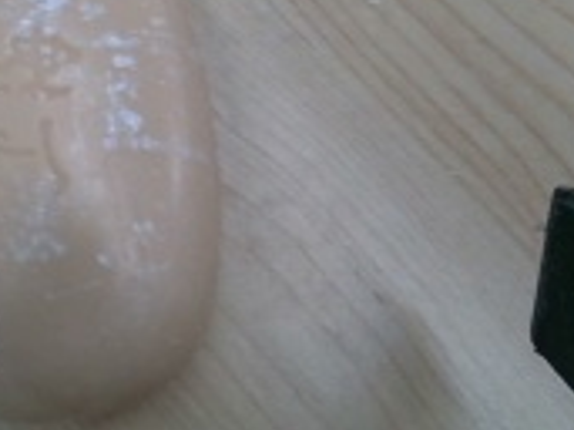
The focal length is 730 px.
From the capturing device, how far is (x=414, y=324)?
0.136m

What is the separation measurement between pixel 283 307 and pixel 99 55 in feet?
0.182

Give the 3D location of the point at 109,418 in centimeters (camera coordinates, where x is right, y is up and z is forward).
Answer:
(-3.1, -3.5, 12.5)

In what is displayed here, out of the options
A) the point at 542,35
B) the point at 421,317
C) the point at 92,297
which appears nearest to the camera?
the point at 92,297

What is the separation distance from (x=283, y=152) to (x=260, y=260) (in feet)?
0.073

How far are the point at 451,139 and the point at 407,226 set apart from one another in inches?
0.82

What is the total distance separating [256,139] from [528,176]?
53mm

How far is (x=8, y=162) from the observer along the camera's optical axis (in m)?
0.110

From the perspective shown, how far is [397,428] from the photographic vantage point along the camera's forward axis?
130 millimetres

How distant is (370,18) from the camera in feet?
0.513

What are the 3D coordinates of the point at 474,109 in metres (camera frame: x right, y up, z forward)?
(0.037, 0.021, 0.151)

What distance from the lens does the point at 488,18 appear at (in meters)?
0.159

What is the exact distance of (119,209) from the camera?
0.362 feet

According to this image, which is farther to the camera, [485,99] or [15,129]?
[485,99]

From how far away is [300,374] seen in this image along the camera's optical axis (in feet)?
0.431

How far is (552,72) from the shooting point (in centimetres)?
15.6

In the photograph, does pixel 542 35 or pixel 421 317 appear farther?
pixel 542 35

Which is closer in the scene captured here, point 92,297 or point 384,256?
point 92,297

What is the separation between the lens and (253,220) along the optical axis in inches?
5.49

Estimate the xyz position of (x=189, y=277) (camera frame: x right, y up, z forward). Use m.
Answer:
(-0.016, -0.010, 0.114)

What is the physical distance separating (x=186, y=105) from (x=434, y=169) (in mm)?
53

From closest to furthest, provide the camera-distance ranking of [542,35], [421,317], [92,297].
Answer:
[92,297] → [421,317] → [542,35]

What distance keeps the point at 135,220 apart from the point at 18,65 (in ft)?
0.109
